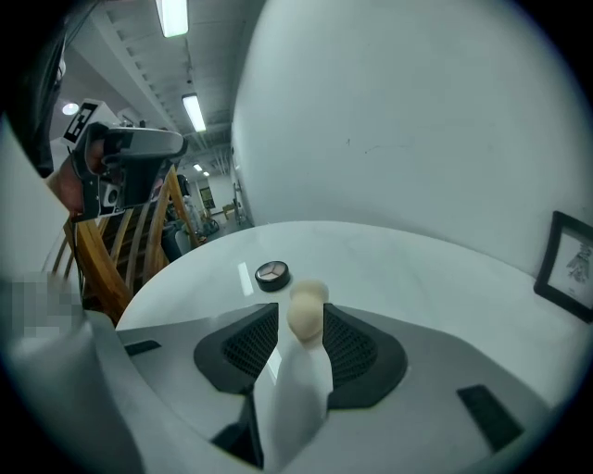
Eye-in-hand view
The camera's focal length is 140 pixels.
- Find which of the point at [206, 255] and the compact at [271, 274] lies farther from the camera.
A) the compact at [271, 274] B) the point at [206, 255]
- B
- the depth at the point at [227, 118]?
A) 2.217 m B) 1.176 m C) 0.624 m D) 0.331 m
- A
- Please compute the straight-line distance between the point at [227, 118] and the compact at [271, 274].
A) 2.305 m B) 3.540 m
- B
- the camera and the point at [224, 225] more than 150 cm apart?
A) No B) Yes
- B
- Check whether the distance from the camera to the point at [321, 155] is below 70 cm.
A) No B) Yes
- B
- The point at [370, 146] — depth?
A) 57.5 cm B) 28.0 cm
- B
